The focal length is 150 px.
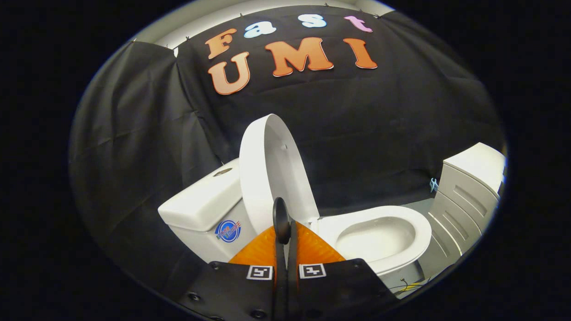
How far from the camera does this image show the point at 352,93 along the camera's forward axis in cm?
81.5

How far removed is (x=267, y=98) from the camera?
90.1 cm

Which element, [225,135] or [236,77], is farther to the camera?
[225,135]

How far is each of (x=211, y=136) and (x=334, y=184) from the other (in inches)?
40.55

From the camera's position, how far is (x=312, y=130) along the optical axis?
0.944 metres

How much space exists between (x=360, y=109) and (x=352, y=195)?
75.1 cm

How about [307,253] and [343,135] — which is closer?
[307,253]

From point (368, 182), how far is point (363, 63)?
101.4 centimetres

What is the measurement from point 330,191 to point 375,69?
111.7 cm

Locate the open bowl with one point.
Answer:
(371, 239)

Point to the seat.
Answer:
(402, 220)

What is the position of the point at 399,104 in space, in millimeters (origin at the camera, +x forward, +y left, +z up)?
(774, -812, 465)

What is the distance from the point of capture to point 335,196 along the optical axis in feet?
3.696

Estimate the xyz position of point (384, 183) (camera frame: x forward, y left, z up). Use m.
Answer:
(1.016, -0.799, -0.211)

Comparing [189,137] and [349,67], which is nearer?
[349,67]

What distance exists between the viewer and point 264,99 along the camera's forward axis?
0.909 m

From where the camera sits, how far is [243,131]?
1010 millimetres

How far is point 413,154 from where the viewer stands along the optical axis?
876mm

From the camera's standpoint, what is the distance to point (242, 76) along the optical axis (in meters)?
0.854

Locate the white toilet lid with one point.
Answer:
(270, 172)

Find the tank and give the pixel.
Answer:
[202, 202]
